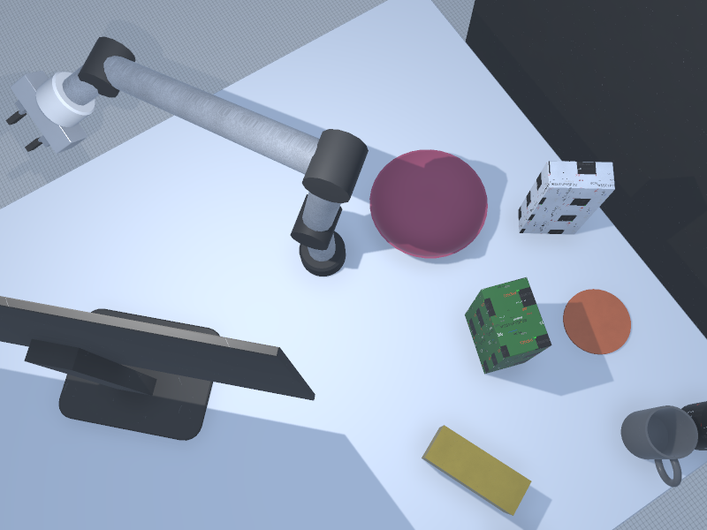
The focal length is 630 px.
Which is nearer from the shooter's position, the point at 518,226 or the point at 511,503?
the point at 511,503

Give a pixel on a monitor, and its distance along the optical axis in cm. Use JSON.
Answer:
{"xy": [147, 349], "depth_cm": 59.5}

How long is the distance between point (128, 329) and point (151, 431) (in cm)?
49.9

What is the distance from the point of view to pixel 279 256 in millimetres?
1018

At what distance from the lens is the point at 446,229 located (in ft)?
3.349

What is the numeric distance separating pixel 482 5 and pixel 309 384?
2.922 feet

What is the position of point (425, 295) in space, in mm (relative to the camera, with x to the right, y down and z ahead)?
(113, 48, 993)

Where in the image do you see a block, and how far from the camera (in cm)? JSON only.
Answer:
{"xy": [476, 470], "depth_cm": 85.8}

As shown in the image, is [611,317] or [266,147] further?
[611,317]

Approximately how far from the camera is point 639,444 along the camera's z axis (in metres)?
0.871

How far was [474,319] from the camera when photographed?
92.6cm

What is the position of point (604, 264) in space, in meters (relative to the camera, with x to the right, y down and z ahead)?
(0.397, -0.001, 1.002)

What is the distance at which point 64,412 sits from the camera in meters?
0.941

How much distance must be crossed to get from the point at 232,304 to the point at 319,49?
484 mm

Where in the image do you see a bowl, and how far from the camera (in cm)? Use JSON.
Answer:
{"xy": [429, 203], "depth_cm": 103.5}

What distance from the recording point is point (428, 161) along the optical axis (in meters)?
1.030

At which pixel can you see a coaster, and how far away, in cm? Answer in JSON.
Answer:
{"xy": [596, 321], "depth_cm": 97.1}

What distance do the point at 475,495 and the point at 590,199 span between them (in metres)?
0.450

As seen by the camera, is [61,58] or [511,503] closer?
[511,503]

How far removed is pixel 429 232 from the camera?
102.0 cm

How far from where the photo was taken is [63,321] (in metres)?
0.511
